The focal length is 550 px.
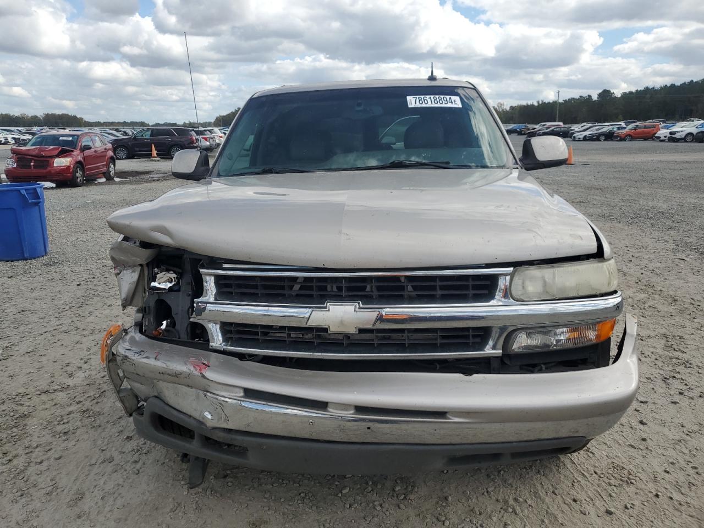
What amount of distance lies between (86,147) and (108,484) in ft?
53.5

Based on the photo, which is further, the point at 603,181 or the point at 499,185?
the point at 603,181

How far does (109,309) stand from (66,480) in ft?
8.47

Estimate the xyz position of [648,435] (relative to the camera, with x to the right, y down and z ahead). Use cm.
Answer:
(151, 88, 281)

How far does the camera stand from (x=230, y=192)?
2.60m

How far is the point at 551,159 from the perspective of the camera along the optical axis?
3.55 meters

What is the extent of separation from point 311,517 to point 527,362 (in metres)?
1.09

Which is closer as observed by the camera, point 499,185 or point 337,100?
point 499,185

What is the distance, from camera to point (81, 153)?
16188 millimetres

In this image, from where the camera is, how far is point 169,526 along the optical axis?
223 centimetres

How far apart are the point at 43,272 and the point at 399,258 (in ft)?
19.2

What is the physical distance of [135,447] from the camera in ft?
9.18

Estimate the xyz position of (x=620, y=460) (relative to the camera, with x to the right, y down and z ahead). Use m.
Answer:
(1.27, 0.93, 2.61)

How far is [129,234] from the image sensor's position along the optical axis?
214cm

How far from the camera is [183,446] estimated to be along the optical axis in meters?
2.14

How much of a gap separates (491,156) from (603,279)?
4.75 ft

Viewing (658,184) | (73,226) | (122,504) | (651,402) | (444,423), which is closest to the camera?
(444,423)

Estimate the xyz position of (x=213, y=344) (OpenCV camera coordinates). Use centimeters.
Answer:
(-53, 31, 211)

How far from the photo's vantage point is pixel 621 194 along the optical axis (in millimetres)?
12156

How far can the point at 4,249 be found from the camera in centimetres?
688

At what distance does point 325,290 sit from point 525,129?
74.9m

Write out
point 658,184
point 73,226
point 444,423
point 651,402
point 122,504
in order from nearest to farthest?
point 444,423, point 122,504, point 651,402, point 73,226, point 658,184

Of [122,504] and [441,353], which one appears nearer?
[441,353]
